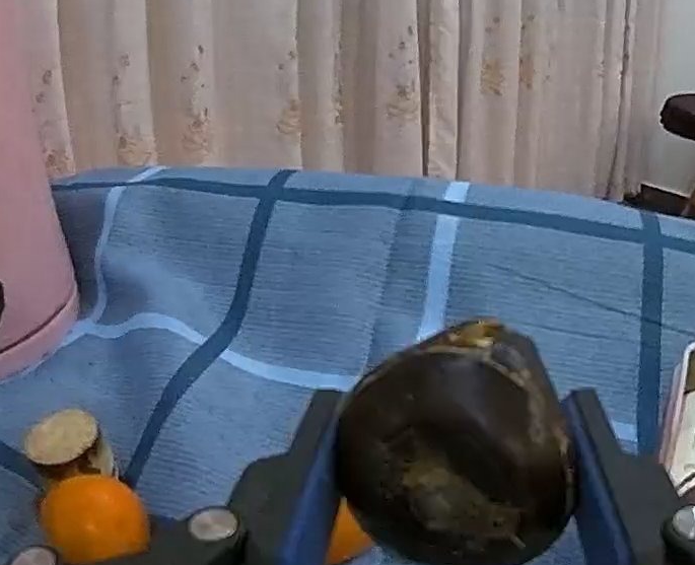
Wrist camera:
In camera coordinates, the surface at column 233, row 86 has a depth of 117 centimetres.
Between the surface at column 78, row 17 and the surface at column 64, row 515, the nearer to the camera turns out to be the surface at column 64, row 515.
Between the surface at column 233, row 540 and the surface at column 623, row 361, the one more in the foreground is the surface at column 233, row 540.
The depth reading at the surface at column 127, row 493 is 19 centimetres.
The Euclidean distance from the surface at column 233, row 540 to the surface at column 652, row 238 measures 27 centimetres.
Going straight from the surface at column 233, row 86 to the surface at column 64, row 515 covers 110 centimetres.
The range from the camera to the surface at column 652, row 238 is 28 centimetres.
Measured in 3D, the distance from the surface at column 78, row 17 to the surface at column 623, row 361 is 99 centimetres.
